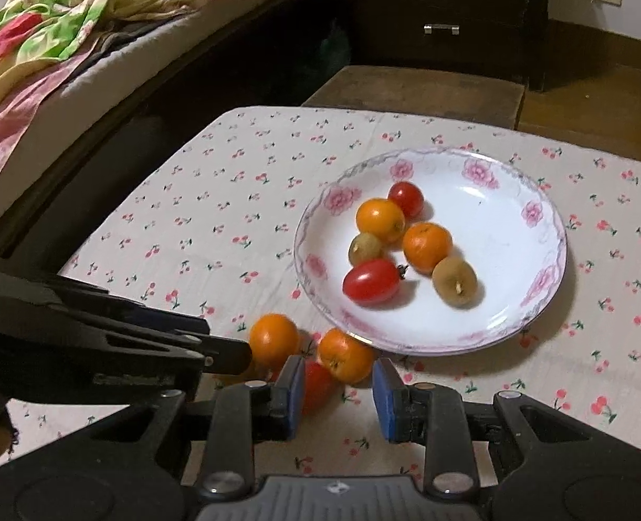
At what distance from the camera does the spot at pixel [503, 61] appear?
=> 85.6 cm
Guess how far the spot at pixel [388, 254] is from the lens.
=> 28.0 cm
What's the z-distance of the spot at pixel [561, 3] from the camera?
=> 90.6 cm
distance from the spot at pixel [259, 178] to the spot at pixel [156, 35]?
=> 30.5 cm
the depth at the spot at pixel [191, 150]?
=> 46.1 cm
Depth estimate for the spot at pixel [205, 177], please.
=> 41.3 cm
